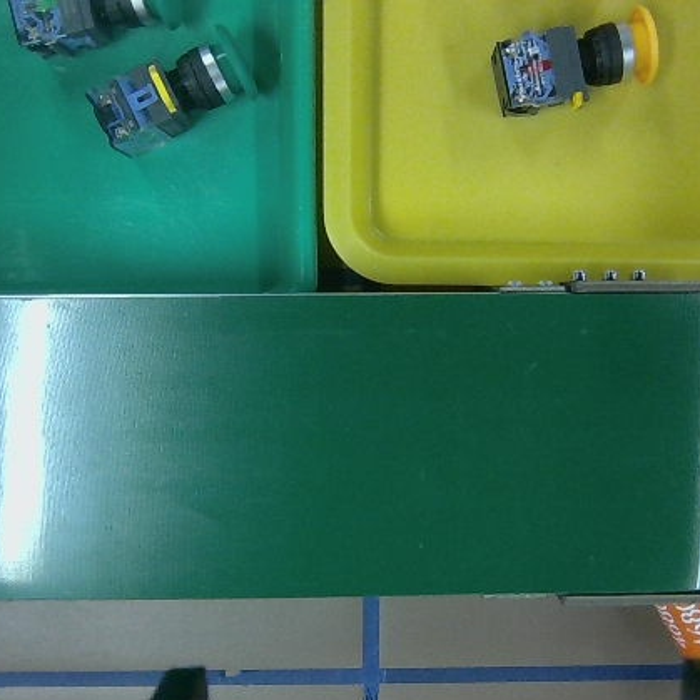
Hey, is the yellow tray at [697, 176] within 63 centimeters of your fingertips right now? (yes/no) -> yes
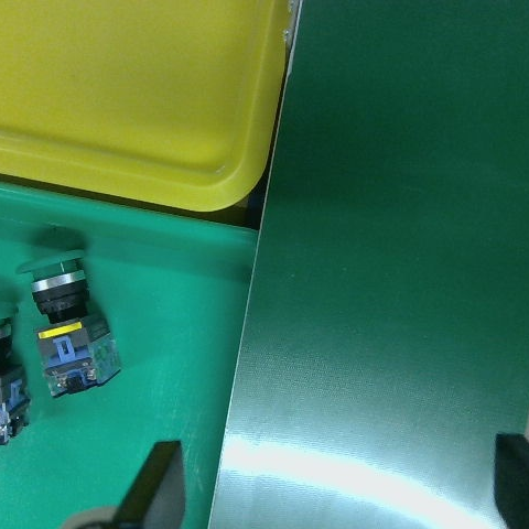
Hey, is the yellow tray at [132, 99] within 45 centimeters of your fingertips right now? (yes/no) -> yes
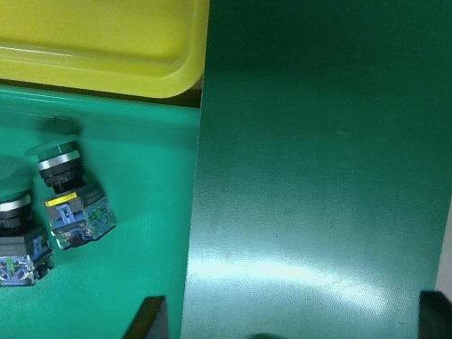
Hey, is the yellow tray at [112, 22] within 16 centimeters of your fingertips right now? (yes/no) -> no
